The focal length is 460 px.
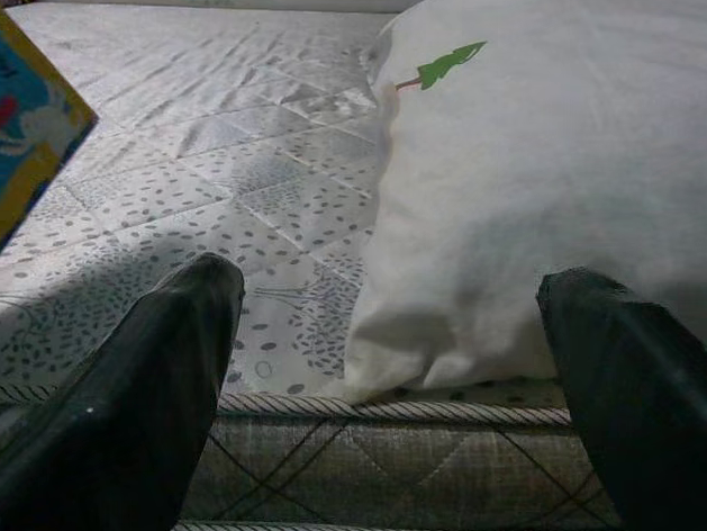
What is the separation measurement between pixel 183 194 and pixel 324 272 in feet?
0.529

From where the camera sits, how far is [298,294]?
0.288m

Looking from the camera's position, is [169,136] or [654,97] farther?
[169,136]

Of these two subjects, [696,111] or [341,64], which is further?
[341,64]

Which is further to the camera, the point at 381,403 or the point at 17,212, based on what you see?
the point at 17,212

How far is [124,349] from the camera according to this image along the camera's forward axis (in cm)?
6.3

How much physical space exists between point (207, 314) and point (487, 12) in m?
0.306

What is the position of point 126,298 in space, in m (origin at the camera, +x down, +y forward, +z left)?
(0.020, 0.277, 0.137)

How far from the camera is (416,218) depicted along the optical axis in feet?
0.694

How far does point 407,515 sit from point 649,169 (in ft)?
0.625

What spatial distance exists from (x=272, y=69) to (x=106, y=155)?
0.387 meters

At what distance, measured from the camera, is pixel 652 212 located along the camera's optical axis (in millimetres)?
175

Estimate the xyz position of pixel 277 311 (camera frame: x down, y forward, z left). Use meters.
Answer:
(0.027, 0.274, 0.046)

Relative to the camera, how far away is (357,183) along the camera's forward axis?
1.381 feet

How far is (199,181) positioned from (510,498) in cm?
33.8

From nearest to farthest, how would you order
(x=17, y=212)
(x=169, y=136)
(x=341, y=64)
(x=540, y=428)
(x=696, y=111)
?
(x=696, y=111) → (x=540, y=428) → (x=17, y=212) → (x=169, y=136) → (x=341, y=64)

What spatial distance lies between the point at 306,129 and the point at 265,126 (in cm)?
4.8

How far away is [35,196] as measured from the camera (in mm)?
256

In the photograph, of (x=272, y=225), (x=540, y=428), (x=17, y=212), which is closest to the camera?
(x=540, y=428)

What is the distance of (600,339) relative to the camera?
7.8 centimetres

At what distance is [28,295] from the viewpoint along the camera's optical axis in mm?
276

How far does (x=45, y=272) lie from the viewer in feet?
0.964

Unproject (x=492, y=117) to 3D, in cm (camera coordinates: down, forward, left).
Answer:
(-7.0, 21.8, -6.6)
